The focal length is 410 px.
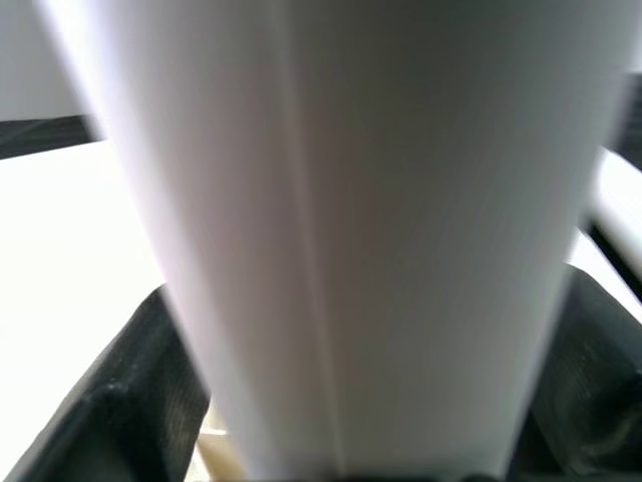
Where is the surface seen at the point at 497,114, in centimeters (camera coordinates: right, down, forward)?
(1.8, -1.3, 4.2)

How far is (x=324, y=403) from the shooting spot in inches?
2.42

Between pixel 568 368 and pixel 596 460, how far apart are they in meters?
0.013

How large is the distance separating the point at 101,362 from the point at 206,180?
37mm

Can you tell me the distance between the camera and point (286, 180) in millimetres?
44

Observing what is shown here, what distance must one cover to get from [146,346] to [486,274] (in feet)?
0.168

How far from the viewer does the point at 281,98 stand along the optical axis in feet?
0.129

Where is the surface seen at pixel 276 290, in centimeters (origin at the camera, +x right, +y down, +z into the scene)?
(-0.6, 0.7, 5.1)

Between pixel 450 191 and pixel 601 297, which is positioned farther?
pixel 601 297

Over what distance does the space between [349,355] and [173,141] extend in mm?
36

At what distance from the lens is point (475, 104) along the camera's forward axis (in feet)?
0.135

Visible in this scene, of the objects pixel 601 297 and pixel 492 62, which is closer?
pixel 492 62

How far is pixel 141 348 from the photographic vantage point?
63 mm

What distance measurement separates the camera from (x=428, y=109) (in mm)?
41

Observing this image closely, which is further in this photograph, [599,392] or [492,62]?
[599,392]

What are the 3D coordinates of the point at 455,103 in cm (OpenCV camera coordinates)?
(1.3, -1.3, 4.1)

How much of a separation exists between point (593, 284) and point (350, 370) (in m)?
0.045

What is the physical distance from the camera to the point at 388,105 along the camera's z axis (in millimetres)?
40

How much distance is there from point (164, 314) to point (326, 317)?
31mm

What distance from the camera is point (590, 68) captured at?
47 millimetres

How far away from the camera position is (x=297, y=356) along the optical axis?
57 mm
